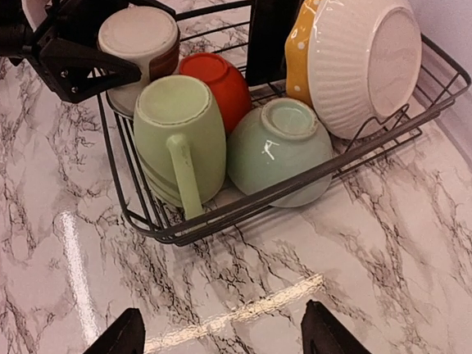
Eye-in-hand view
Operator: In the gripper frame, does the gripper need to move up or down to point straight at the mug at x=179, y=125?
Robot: up
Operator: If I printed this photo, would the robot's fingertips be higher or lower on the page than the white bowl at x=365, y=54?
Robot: lower
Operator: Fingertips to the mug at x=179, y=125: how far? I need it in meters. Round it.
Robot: 0.13
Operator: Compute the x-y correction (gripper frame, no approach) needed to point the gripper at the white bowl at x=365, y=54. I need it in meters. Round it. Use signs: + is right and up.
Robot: (0.13, 0.09)
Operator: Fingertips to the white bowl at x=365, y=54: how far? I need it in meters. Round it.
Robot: 0.24
